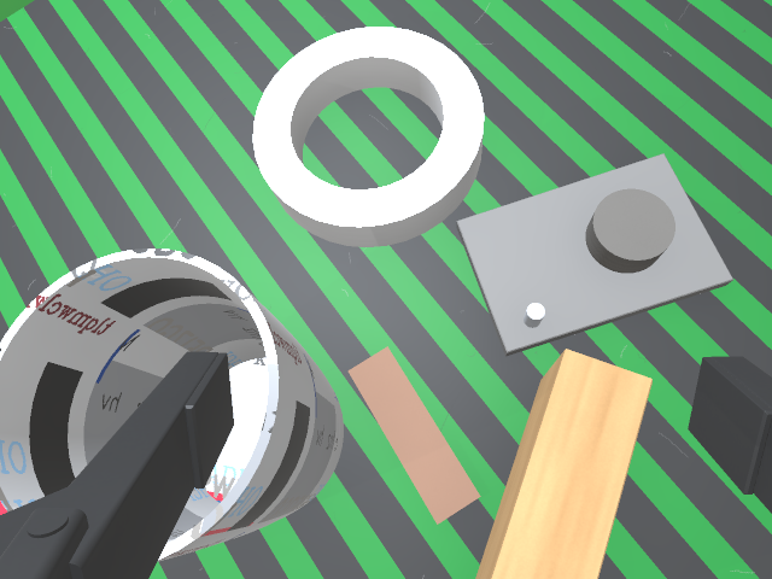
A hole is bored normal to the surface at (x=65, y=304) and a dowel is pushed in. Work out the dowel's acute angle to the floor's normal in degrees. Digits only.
90
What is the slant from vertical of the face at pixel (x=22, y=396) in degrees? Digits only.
0
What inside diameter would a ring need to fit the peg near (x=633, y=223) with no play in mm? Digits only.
34
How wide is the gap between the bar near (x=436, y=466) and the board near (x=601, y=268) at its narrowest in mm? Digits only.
43
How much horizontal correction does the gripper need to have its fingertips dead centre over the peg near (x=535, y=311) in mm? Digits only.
61
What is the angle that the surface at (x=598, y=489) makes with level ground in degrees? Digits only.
0
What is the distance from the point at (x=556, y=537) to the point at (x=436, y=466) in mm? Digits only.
75
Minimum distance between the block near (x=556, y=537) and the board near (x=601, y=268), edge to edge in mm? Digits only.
15
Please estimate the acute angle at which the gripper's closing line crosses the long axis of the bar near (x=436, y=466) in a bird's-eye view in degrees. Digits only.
58
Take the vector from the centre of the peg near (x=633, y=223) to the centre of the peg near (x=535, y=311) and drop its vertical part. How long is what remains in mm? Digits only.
58
